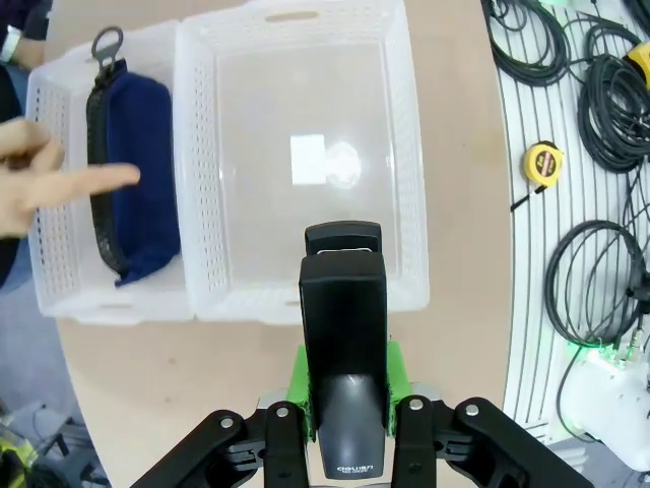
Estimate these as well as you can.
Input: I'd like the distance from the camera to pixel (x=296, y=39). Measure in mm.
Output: 348mm
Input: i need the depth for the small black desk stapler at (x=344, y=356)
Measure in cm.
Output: 12.0cm
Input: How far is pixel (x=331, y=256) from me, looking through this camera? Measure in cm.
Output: 12.5cm
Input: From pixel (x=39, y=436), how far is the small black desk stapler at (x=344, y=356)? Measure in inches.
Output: 96.2in
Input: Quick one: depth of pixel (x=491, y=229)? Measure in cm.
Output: 39.5cm
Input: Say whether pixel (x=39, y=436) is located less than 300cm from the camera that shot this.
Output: Yes
